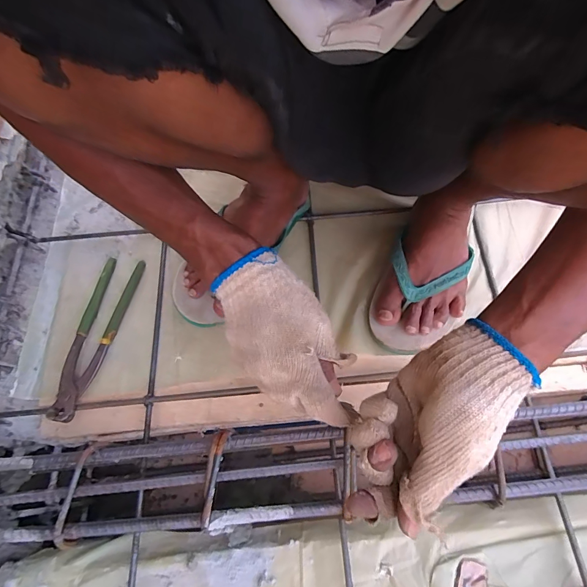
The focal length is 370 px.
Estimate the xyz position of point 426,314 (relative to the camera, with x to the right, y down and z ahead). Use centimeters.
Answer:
(16.6, 2.7, 45.1)

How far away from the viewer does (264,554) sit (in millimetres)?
388

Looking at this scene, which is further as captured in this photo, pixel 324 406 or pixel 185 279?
pixel 185 279

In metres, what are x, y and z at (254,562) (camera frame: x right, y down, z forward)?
(-0.041, 0.286, 0.386)

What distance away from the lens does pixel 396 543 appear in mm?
385

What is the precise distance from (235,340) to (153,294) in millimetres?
253

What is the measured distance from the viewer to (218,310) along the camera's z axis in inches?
19.02

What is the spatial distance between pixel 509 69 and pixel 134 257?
0.503m

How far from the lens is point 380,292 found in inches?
19.02

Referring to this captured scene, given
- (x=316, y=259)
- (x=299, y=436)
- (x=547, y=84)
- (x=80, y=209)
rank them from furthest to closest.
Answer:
(x=80, y=209), (x=316, y=259), (x=299, y=436), (x=547, y=84)

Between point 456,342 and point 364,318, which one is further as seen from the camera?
point 364,318

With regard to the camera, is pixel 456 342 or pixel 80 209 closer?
pixel 456 342

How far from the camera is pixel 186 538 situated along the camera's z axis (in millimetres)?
420

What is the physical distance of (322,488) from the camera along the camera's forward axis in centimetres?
58.6

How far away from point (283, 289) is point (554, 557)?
15.81 inches

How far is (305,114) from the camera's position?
28.6cm

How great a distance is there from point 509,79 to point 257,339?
0.751 feet

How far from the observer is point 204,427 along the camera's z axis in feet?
1.488

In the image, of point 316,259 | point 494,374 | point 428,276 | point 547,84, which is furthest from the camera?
point 316,259

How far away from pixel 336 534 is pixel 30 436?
1.275 ft

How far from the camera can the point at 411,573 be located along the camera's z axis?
37.1 centimetres

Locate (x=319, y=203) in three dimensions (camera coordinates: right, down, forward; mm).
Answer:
(40, -137, 565)

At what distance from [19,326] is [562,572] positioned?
0.691 m
